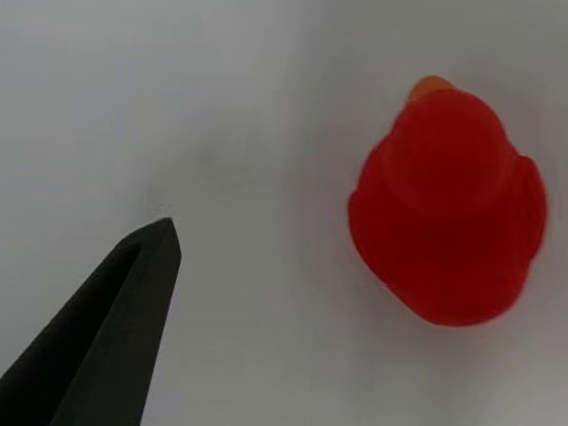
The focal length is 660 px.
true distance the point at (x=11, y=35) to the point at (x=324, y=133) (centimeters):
9.2
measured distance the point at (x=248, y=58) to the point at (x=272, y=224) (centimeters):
4.7
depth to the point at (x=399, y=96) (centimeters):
18.1
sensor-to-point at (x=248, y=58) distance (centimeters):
18.9
